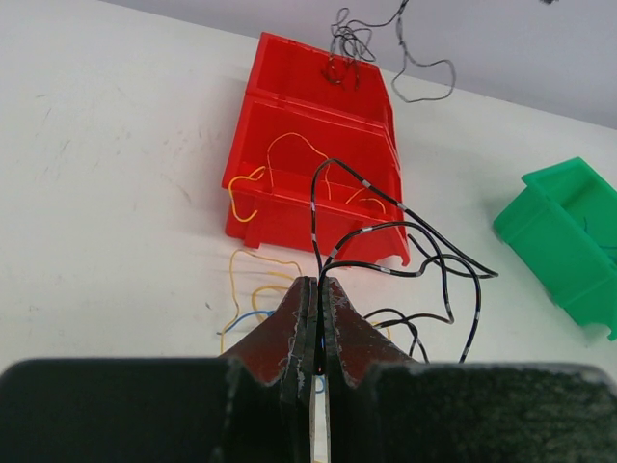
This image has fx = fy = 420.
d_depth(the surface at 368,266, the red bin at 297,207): 6.4 centimetres
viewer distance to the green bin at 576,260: 41.1 centimetres
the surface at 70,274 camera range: 33.1 centimetres
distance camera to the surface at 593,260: 39.5 centimetres
